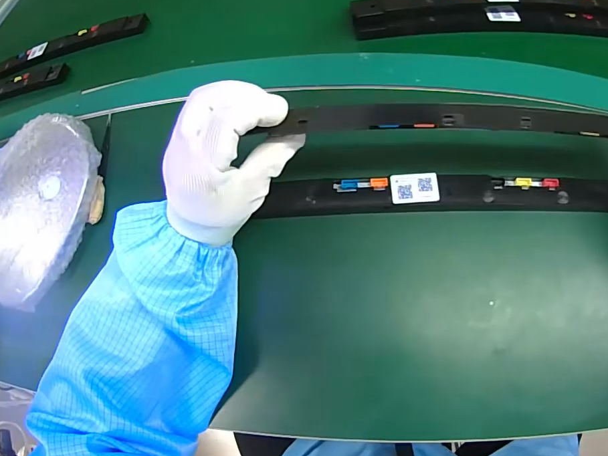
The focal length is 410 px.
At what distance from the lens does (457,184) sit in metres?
0.296

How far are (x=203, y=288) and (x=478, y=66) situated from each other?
0.958ft

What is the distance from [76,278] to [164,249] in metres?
0.180

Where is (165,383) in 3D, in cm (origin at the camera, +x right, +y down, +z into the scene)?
(-11.1, 11.5, 28.9)

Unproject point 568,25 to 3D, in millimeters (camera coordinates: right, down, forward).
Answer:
(276, -238, 344)

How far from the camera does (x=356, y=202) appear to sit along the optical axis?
31.1cm

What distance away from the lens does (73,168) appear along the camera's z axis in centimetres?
35.0

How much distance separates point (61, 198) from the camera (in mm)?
345

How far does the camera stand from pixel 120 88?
1.358 feet

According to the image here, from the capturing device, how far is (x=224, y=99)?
232 mm

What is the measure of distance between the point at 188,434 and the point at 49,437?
0.120 metres

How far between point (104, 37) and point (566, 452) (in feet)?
2.764

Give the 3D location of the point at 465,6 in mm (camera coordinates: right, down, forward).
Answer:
(150, -230, 347)

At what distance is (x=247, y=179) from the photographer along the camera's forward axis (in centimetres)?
26.8

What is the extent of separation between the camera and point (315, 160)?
0.322 meters

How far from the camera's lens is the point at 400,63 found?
0.340 m
